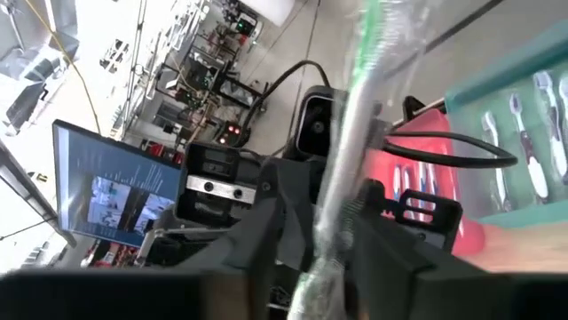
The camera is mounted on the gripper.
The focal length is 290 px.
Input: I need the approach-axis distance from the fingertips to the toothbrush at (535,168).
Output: approximately 274 millimeters
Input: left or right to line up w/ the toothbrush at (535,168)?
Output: right
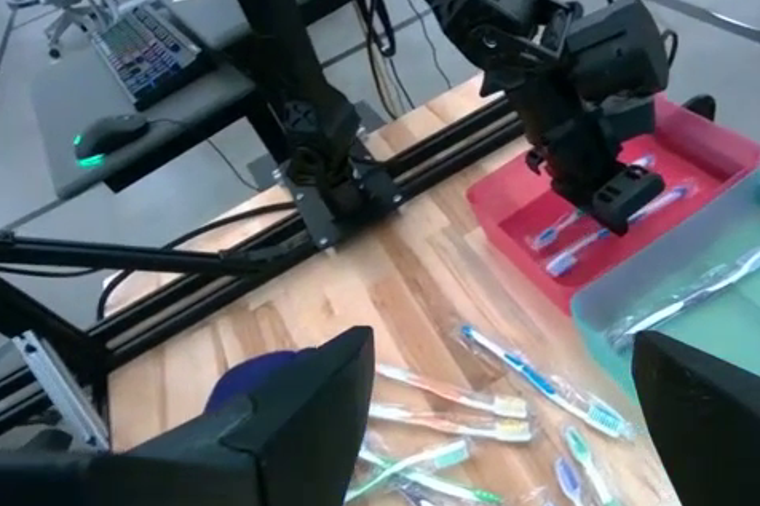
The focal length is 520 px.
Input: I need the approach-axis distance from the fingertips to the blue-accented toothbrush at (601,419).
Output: approximately 272 millimeters
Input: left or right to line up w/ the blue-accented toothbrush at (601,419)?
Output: right
